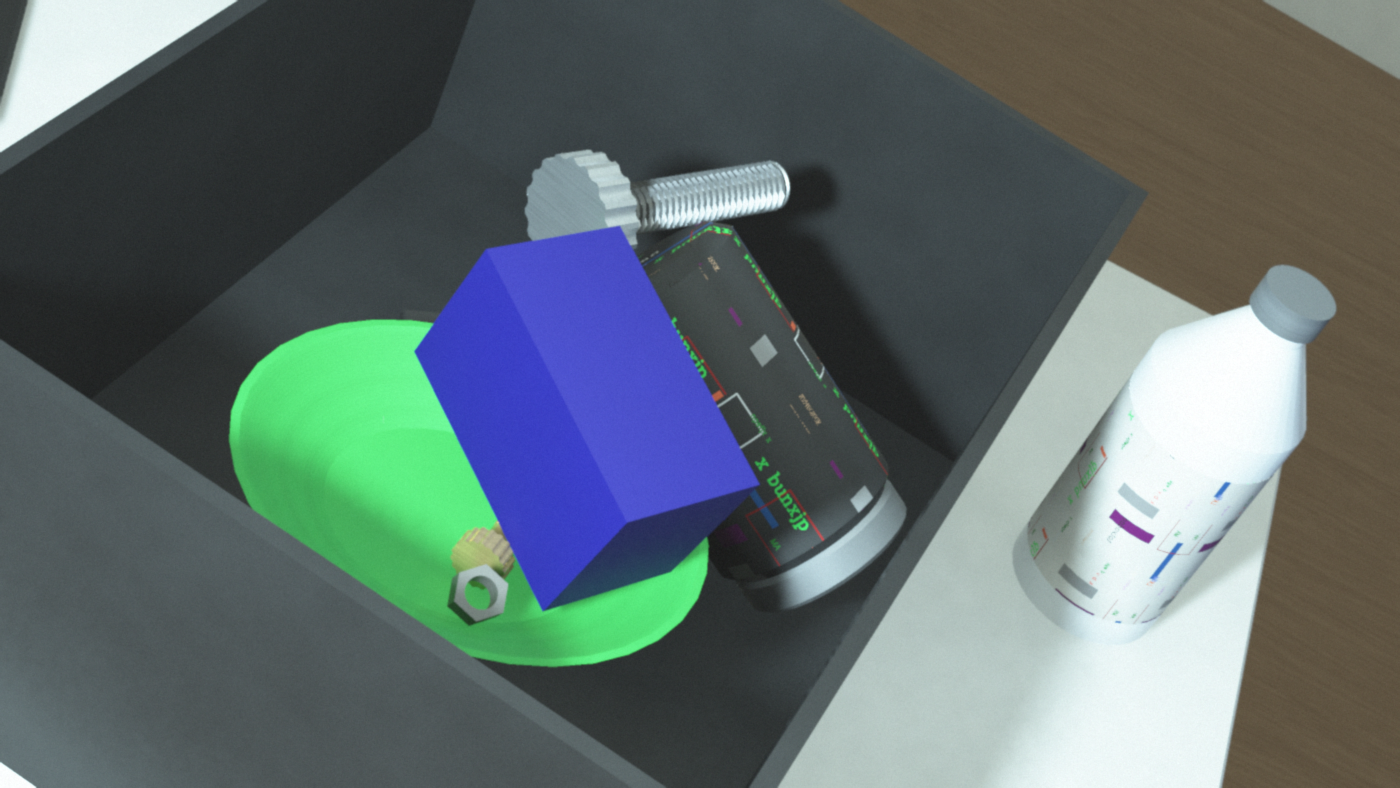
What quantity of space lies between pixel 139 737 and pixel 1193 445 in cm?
42.1

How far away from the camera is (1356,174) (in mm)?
2995

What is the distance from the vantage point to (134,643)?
64.9 centimetres

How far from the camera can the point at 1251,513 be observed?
1.041 meters

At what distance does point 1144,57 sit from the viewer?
300.9cm

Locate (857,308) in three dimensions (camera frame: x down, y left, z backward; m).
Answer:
(-0.038, -0.069, -0.964)

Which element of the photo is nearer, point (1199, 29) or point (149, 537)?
point (149, 537)

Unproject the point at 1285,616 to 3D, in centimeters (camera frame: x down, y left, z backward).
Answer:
(23.4, -61.6, -230.0)

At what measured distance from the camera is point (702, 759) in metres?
0.817

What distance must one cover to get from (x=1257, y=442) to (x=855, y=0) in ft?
6.735

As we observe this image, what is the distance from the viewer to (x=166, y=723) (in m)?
0.663

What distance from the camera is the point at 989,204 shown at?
0.907 metres

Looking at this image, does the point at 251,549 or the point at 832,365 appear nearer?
the point at 251,549

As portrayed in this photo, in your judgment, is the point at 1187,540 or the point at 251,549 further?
the point at 1187,540

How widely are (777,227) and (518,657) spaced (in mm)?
350

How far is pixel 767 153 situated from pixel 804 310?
7.7 centimetres

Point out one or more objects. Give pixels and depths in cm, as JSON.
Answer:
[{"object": "jar", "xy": [777, 427], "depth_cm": 80.2}, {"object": "block", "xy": [582, 415], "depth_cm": 66.0}]

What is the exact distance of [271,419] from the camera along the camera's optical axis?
0.707 m
